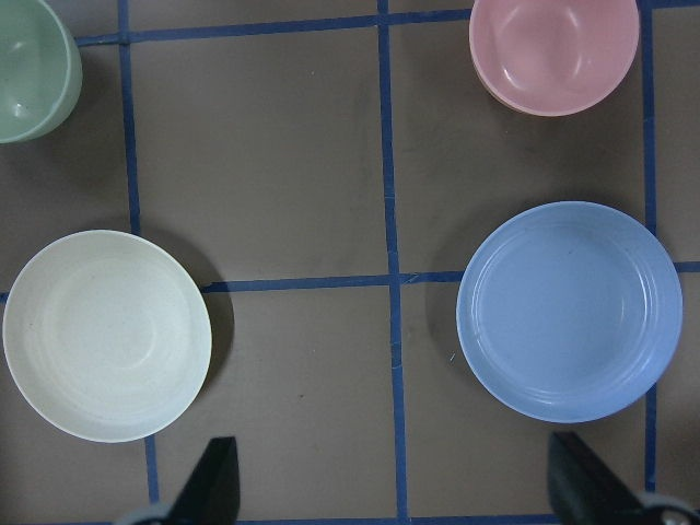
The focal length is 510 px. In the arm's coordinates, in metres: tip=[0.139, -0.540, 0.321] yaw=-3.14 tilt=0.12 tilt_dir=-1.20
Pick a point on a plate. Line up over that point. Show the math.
Plate: pixel (570, 300)
Spot straight below the gripper: (380, 321)
Error right in the image ≈ 0.177 m
Error up in the image ≈ 0.018 m
Image right, in the arm's axes = (cos(yaw), sin(yaw)) = (cos(-3.14), sin(-3.14)) = (-1.000, -0.002)
Image up, in the arm's axes = (-sin(yaw), cos(yaw)) = (0.002, -1.000)
Move = error right · image right + error up · image up = 0.177 · (-1.000, -0.002) + 0.018 · (0.002, -1.000) = (-0.177, -0.018) m
Target = tip + move = (0.139, -0.540) + (-0.177, -0.018) = (-0.038, -0.558) m
Length of the move = √((-0.177)² + (-0.018)²) = 0.178 m
Lined up before moving (within 0.02 m)? 0.178 ≥ 0.02, so no
